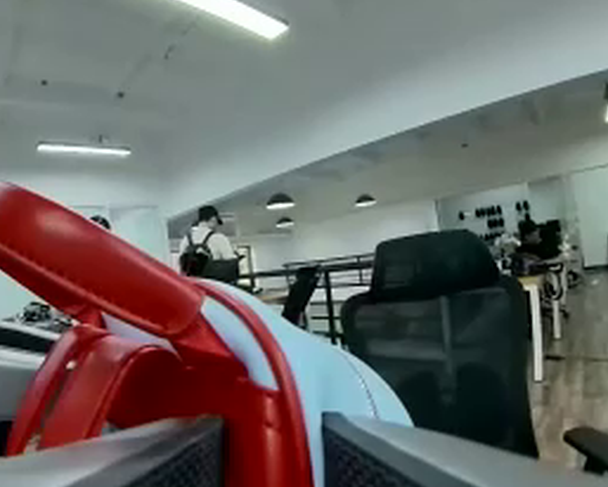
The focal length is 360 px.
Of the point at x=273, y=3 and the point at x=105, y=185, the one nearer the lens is the point at x=273, y=3.
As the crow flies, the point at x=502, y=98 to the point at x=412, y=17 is 1.2 metres.
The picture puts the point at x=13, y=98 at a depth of 3.4 metres.
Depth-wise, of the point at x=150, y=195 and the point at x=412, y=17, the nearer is the point at x=412, y=17.
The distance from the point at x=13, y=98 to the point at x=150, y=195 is 2.6 metres.
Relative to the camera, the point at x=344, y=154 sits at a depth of 3.8 metres.
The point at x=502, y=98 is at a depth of 2.6 metres.
